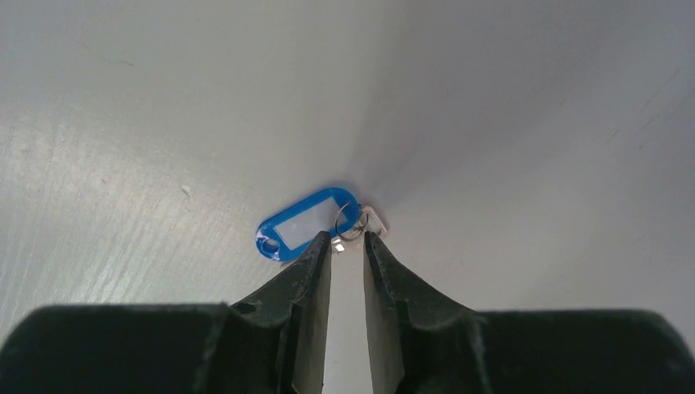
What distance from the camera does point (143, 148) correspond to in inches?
5.17

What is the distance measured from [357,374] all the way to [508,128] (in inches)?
6.62

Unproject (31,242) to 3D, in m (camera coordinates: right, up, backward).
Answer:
(-0.130, -0.018, -0.142)

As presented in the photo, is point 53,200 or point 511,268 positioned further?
point 511,268

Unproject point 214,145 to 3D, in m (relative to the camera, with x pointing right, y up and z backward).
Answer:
(-0.053, 0.020, -0.135)

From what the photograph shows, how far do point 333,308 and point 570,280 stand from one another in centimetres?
14.3

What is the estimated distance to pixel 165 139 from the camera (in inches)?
5.17

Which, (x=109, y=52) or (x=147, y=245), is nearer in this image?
(x=109, y=52)

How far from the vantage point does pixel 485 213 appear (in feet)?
0.57

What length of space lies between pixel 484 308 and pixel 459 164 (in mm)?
100

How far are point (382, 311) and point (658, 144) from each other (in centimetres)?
18.4

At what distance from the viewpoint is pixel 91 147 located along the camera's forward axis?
128 mm

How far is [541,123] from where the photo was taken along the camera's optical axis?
15.5cm

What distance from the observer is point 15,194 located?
131 millimetres

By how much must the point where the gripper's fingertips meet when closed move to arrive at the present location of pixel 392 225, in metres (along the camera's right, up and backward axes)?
(0.022, 0.004, -0.018)

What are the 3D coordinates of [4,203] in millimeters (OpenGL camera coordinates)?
(-131, -2, -132)

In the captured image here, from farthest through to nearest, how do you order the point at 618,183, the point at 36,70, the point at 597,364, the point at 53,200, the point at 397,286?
the point at 618,183, the point at 53,200, the point at 36,70, the point at 397,286, the point at 597,364

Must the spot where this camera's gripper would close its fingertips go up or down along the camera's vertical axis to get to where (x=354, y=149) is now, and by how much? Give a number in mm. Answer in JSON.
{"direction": "up", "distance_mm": 37}

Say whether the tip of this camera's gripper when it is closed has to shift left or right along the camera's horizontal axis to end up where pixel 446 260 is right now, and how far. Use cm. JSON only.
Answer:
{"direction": "right", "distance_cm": 5.2}

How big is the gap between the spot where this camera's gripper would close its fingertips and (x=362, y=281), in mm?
42

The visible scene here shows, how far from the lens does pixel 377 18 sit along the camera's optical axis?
0.406 feet

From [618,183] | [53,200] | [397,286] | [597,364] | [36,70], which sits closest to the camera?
[597,364]

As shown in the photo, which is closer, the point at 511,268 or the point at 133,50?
the point at 133,50

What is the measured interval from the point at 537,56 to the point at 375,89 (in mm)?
67

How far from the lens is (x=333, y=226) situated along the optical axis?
16.1 centimetres

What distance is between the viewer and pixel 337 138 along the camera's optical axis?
14.3 cm

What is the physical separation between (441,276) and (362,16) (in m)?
0.13
